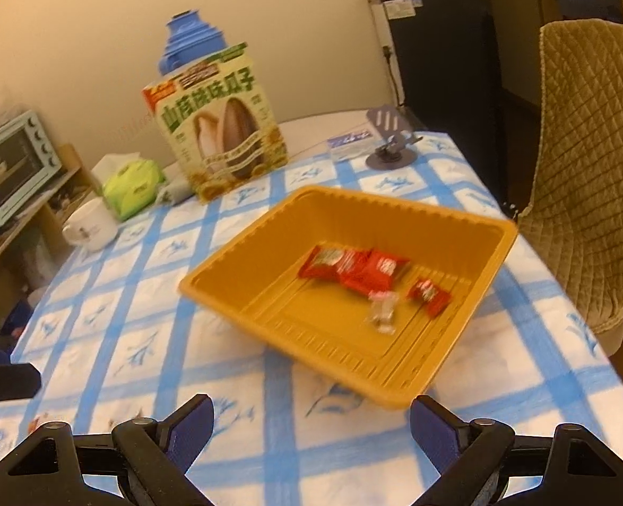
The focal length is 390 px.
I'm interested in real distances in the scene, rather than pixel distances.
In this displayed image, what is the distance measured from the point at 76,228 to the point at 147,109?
2.635 ft

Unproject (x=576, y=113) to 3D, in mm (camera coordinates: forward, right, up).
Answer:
(670, 551, 316)

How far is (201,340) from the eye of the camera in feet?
1.367

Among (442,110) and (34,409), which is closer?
(34,409)

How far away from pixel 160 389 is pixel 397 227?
0.987 ft

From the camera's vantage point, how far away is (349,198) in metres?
0.448

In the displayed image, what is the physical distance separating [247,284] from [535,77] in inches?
110.74

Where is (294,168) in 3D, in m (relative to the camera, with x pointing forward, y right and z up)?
(0.723, -0.030, 0.156)

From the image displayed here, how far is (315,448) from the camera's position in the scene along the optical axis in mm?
280

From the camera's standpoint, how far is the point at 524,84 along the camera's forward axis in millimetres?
2483

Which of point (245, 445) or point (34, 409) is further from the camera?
point (34, 409)

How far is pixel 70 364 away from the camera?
453 millimetres

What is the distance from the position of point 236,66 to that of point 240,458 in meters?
0.590

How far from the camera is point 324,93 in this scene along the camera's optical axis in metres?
1.294

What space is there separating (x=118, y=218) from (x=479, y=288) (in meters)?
0.748

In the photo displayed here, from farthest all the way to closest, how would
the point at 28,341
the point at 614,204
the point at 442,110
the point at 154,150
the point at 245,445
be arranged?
the point at 154,150 → the point at 442,110 → the point at 614,204 → the point at 28,341 → the point at 245,445

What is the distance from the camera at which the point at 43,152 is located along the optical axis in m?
1.261

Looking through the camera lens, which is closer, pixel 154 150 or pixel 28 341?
pixel 28 341

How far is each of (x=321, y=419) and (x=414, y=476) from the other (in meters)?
0.090

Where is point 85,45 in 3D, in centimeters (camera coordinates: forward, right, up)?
(112.2, -79.7, 77.8)

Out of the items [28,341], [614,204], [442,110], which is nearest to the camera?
[28,341]

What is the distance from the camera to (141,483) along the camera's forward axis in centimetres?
6.1

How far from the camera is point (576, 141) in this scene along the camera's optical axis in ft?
2.282
